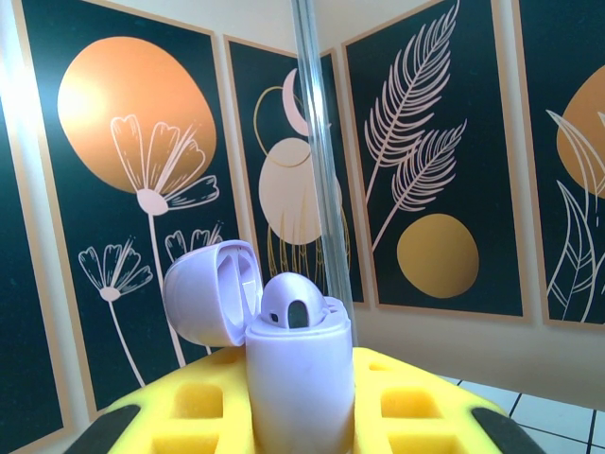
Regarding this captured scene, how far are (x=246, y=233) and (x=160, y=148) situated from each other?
0.769 ft

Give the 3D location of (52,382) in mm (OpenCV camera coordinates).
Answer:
(-340, 210, 507)

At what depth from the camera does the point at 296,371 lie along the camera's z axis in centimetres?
6.8

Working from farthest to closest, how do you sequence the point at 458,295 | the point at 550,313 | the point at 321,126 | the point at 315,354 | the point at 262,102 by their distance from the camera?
the point at 321,126 > the point at 262,102 > the point at 458,295 > the point at 550,313 > the point at 315,354

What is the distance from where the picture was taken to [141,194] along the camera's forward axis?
0.61 metres

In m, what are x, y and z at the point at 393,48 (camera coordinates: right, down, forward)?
(0.196, -0.379, 0.781)

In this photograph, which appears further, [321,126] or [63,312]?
[321,126]

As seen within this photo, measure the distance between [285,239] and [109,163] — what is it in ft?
1.30

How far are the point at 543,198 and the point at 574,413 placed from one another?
1.130ft

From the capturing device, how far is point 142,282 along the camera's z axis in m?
0.60

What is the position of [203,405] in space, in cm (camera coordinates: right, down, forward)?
(-2.0, 3.7, 7.7)

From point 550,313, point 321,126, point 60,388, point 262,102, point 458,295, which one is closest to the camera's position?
point 60,388

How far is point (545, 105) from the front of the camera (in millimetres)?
618

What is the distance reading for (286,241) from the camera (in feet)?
2.80

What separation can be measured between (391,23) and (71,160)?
664 millimetres

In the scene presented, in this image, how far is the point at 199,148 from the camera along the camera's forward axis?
2.294ft

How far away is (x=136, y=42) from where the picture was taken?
619 mm

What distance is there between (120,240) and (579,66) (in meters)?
0.77

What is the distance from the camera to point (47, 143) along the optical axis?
0.52 m

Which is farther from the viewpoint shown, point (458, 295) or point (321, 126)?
point (321, 126)

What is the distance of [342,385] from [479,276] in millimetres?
752

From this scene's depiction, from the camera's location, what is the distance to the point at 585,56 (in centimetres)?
57.4

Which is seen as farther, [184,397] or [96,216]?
[96,216]
